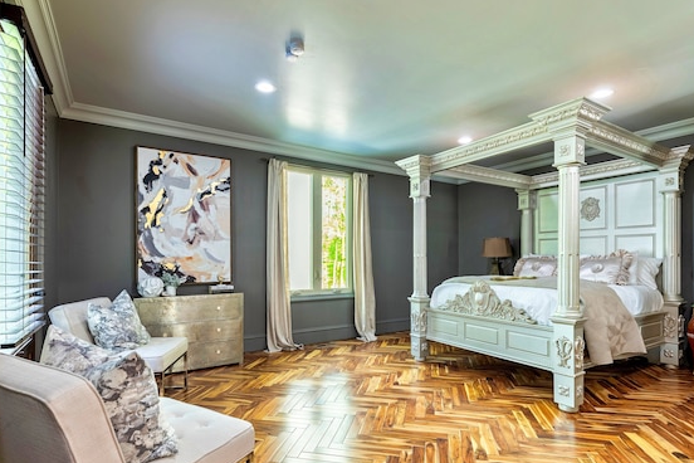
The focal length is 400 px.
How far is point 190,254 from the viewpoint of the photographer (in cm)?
424

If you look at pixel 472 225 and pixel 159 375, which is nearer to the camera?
pixel 159 375

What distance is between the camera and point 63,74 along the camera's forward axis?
3017 mm

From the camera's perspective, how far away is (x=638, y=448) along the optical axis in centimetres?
233

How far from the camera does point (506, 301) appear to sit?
354 centimetres

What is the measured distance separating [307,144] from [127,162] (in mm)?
1993

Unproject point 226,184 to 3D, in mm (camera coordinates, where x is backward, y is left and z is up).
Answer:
(-4546, 1375, 535)

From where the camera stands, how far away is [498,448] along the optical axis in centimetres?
234

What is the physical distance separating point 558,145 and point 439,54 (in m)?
1.22

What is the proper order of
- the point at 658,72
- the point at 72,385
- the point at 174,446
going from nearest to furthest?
the point at 72,385 < the point at 174,446 < the point at 658,72

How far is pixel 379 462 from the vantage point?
7.13 ft

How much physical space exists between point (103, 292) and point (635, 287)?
519cm

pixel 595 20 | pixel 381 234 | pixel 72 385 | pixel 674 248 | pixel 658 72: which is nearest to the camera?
pixel 72 385

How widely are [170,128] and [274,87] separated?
1.56 meters

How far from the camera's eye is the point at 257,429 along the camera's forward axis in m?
2.61

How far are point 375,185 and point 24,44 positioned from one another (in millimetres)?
4395

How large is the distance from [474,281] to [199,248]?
2.99 metres

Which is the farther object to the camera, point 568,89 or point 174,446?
point 568,89

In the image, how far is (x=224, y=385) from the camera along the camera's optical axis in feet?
11.4

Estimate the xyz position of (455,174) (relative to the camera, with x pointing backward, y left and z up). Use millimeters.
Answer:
(-4455, -1220, 635)

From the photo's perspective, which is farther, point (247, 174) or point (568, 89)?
point (247, 174)

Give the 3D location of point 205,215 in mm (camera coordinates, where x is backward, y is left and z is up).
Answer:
(-4355, 1556, 167)

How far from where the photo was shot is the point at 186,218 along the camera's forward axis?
423 centimetres
